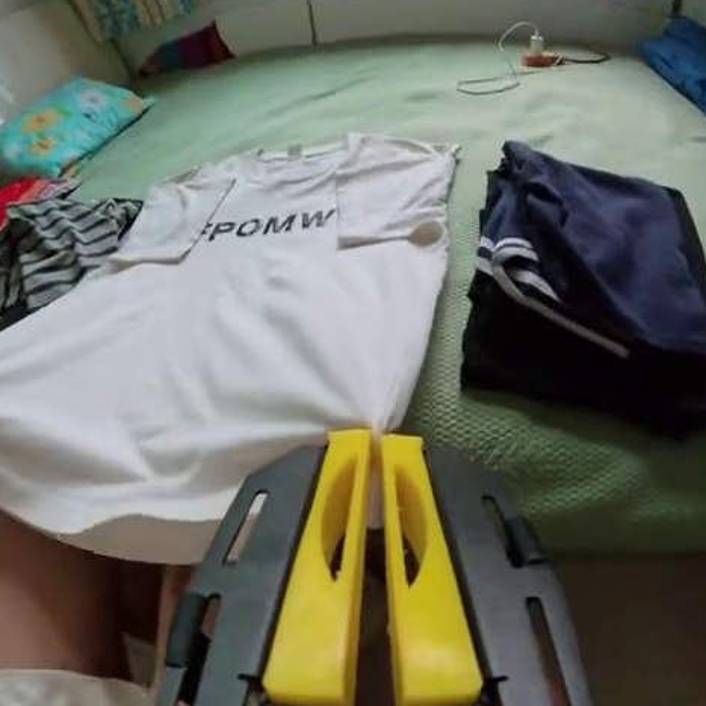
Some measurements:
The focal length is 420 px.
Question: How far does pixel x=578, y=333 lie from the point of view of this shot in centimetres? Tell me briefly.
Answer: The camera is separated from pixel x=578, y=333 by 33.0 cm.

Question: What's nearer the camera in this picture, pixel x=495, y=384 or pixel x=236, y=117? Answer in a sentence.
Answer: Comparing pixel x=495, y=384 with pixel x=236, y=117, the nearer to the camera is pixel x=495, y=384.

Question: How far is pixel x=343, y=133 from where the picture was taken in centimetres? Answer in a sentence.
Answer: Seen from the camera, pixel x=343, y=133 lies at a depth of 74.0 cm.

Question: Is pixel x=298, y=74 nearer the camera than pixel x=590, y=479, or is it the reverse? Answer in a sentence.
Answer: When pixel x=298, y=74 and pixel x=590, y=479 are compared by distance to the camera, the closer is pixel x=590, y=479.

Question: So how far away from us is pixel x=170, y=253 in this picture in centimetres? Tell me briefly.
Answer: The camera is separated from pixel x=170, y=253 by 56.8 cm.

Question: How far from pixel x=298, y=74 is pixel x=236, y=117 in centimetres? Answer in a sentence.
Answer: The actual distance between pixel x=236, y=117 and pixel x=298, y=74 is close to 31.5 cm.

